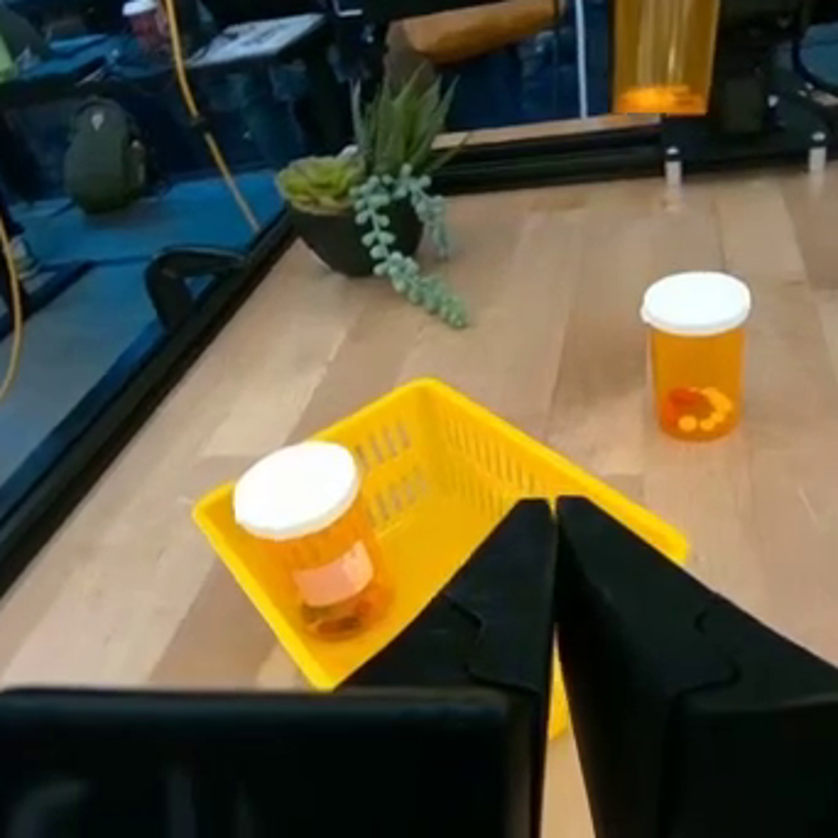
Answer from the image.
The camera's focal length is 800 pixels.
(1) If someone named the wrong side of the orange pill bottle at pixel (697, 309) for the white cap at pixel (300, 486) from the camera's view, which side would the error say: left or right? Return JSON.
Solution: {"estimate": "right"}
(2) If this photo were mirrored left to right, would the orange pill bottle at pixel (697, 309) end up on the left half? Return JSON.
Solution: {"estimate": "yes"}
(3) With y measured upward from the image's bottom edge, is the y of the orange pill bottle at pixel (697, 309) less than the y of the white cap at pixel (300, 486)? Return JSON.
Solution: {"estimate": "no"}
